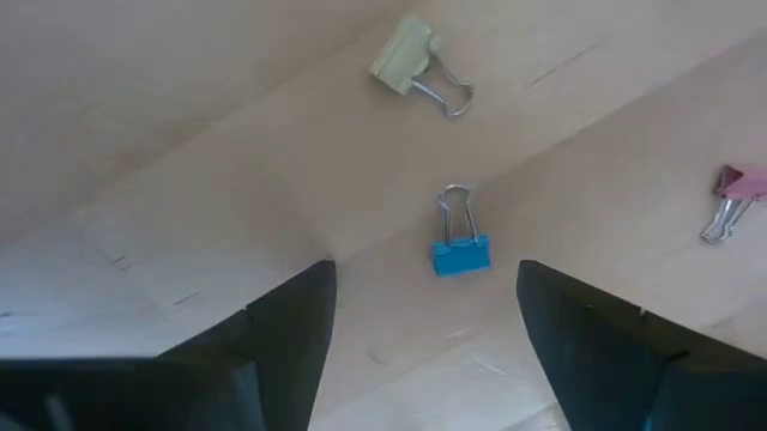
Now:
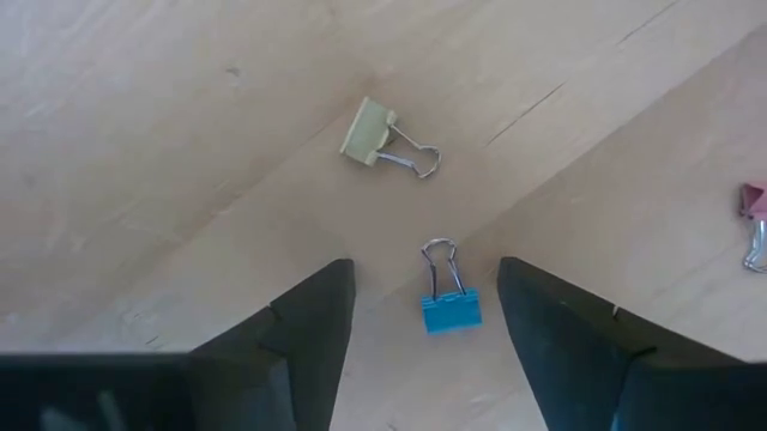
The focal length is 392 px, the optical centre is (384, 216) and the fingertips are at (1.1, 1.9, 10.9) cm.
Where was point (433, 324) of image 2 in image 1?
[443, 269]
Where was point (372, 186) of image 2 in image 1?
[394, 117]
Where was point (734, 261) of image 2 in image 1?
[695, 232]
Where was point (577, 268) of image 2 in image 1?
[569, 227]
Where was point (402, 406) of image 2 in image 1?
[391, 338]
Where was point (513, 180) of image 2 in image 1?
[537, 132]
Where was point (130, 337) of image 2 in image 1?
[93, 252]
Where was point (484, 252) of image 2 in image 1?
[495, 201]
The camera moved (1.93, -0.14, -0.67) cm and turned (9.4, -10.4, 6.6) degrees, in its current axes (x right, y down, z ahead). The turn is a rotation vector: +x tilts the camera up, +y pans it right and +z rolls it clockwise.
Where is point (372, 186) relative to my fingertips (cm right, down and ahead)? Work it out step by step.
In image 1: (394, 117)
Lens distortion: small
With the camera's turn undone = (394, 117) rotated by (-9.4, 10.4, -6.6) degrees = (457, 178)
Shift in x = 457 - 372 = 85 px
Pixels from centre = 457 - 384 = 73 px
Depth = (focal length × move right - pixels from centre × move ahead) / shift = (392 × 1.93 - 73 × (-0.67)) / 85 = (756.56 - (-48.91)) / 85 = 805.47 / 85 = 9.5 cm
Right of the camera = (x - centre x) × depth / focal length = (372 - 384) × 9.5 / 392 = -0.3 cm
Down from the camera = (y - centre y) × depth / focal length = (186 - 216) × 9.5 / 392 = -0.7 cm
From the fingertips = (right, down, depth) - fingertips = (-0.3, -0.7, 9.5) - (1.1, 1.9, 10.9) = (-1.4, -2.6, -1.4) cm
Would closing now pinch that exact spot? no
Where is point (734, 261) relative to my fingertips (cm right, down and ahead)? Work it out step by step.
In image 1: (695, 232)
Lens distortion: small
With the camera's turn undone = (695, 232) rotated by (-9.4, 10.4, -6.6) degrees = (842, 258)
Shift in x = 842 - 734 = 108 px
Pixels from centre = 842 - 384 = 458 px
Depth = (focal length × move right - pixels from centre × move ahead) / shift = (392 × 1.93 - 458 × (-0.67)) / 108 = (756.56 - (-306.86)) / 108 = 1063.42 / 108 = 9.8 cm
Right of the camera = (x - centre x) × depth / focal length = (734 - 384) × 9.8 / 392 = 8.8 cm
Down from the camera = (y - centre y) × depth / focal length = (261 - 216) × 9.8 / 392 = 1.1 cm
From the fingertips = (right, down, depth) - fingertips = (8.8, 1.1, 9.8) - (1.1, 1.9, 10.9) = (7.7, -0.8, -1.1) cm
Would closing now pinch that exact spot? no
